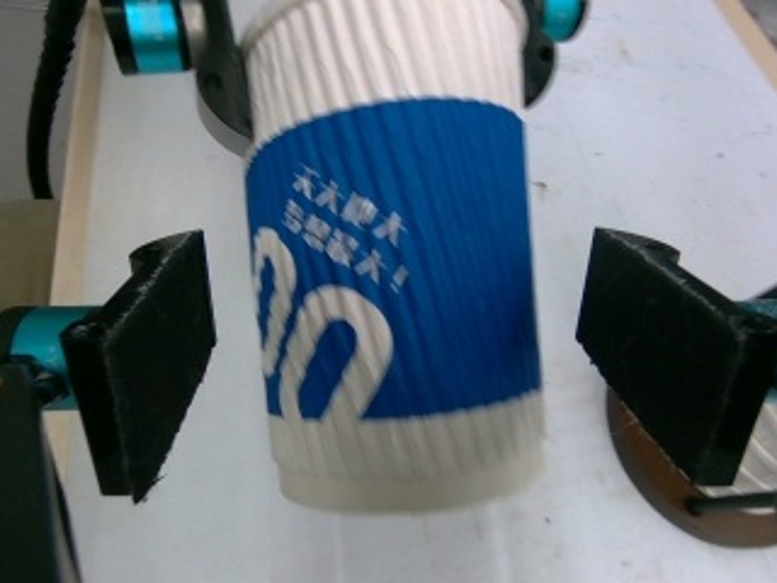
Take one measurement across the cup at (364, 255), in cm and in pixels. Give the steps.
True size: about 5.0 cm
Edges: (251, 260), (530, 248)
Size in pixels = sqrt((530 - 251)^2 + (260 - 248)^2) = 279 px
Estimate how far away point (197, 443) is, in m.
0.221
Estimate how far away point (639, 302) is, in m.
0.082
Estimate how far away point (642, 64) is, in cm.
40.9
